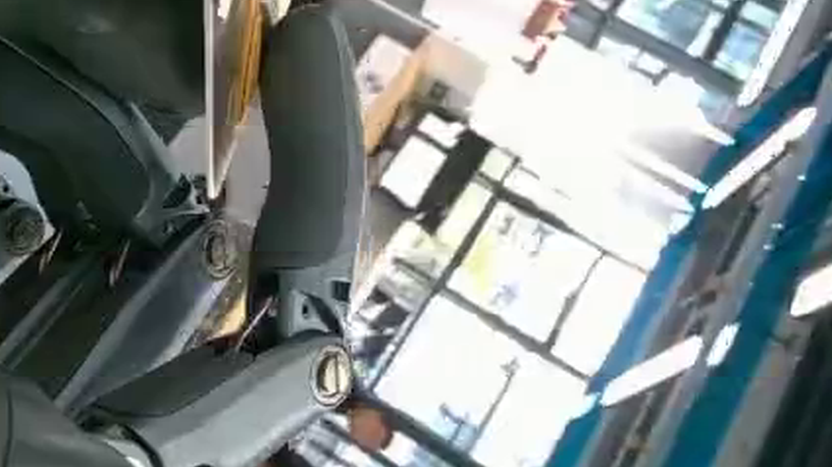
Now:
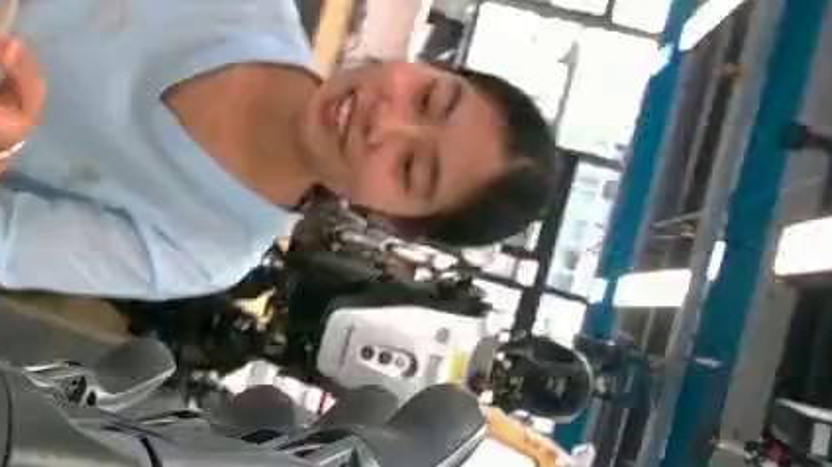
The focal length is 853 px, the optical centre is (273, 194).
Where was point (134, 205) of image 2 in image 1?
out of view
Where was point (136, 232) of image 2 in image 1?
out of view
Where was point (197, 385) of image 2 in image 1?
out of view
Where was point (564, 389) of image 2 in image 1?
out of view
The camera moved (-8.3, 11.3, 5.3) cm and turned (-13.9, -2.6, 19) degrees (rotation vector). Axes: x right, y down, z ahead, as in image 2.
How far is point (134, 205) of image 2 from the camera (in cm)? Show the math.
In image 1: out of view, so can't triangulate
Depth by eye ≈ 89.0 cm
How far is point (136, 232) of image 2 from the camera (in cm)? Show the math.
In image 1: out of view, so can't triangulate
Depth by eye ≈ 90.0 cm
